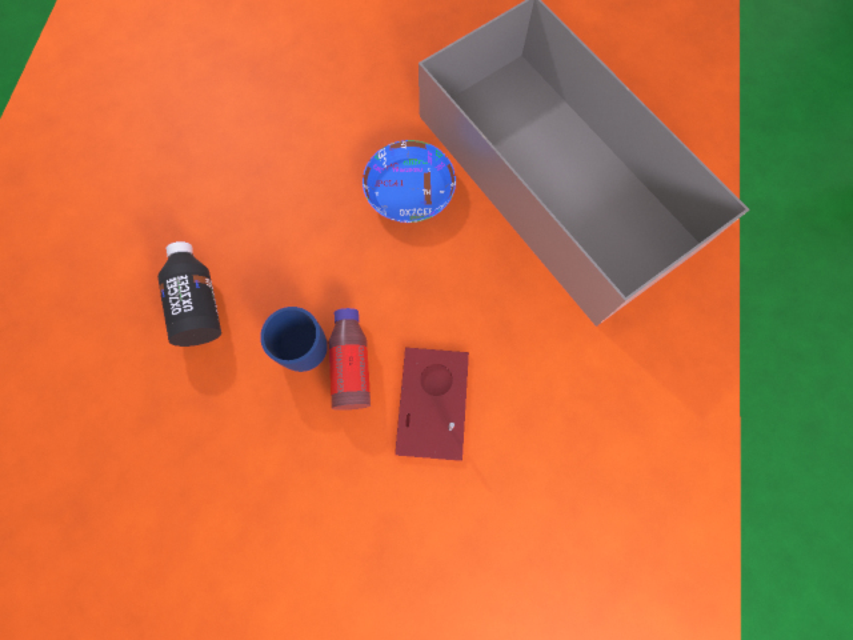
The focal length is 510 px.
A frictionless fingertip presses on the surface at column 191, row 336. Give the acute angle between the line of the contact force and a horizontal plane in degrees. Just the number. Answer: 1
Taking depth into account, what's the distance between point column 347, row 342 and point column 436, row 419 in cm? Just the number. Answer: 14.0
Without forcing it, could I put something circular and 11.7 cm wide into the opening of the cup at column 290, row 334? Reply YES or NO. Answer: NO
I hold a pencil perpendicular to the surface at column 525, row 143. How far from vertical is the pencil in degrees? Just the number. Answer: 0
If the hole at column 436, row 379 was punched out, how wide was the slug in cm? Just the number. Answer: 3.9
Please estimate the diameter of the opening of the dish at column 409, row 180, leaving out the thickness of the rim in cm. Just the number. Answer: 12.0
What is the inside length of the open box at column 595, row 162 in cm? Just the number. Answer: 38.1
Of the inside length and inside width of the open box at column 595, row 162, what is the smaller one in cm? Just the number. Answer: 18.2
